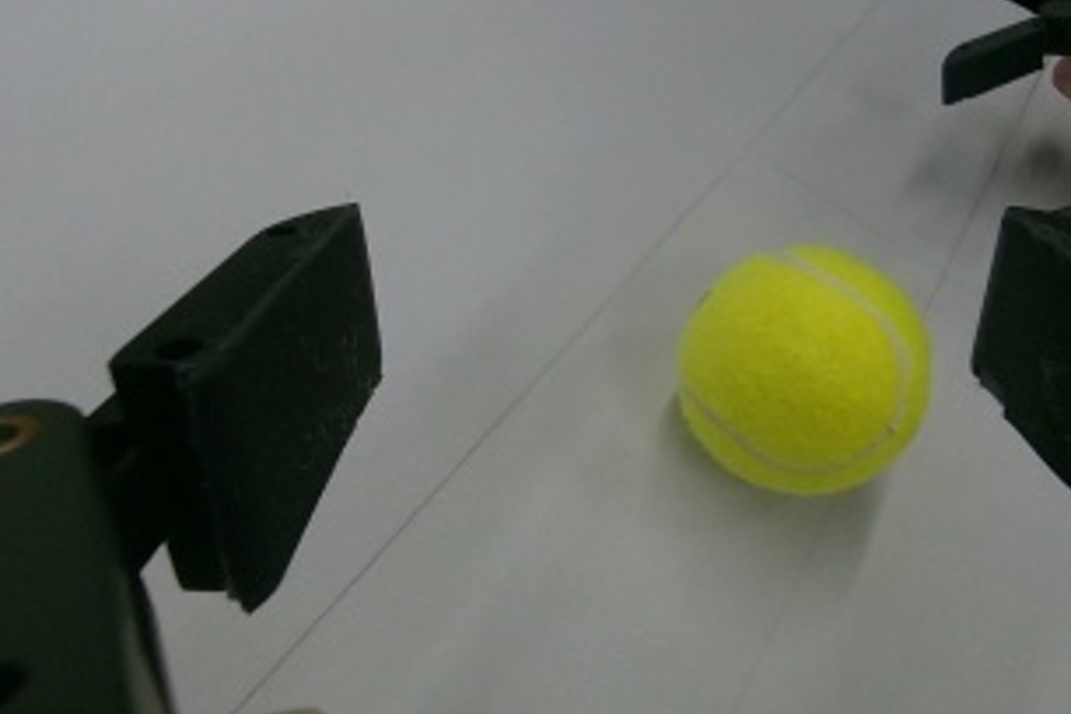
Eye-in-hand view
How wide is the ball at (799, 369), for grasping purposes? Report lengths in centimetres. About 6.3 centimetres
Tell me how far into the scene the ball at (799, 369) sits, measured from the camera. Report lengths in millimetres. About 177 millimetres
